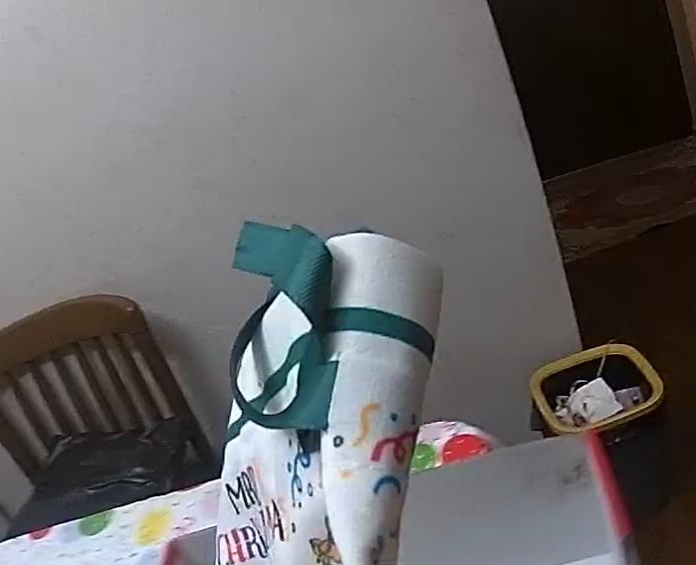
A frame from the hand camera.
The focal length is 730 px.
point (x=25, y=258) depth (from camera): 1.26 m
depth offset point (x=653, y=149) relative to point (x=63, y=358): 1.56 m
point (x=580, y=311) vs point (x=337, y=205) depth delta: 0.78 m
distance from camera to point (x=671, y=526): 1.29 m
distance from camera to point (x=115, y=452): 1.26 m
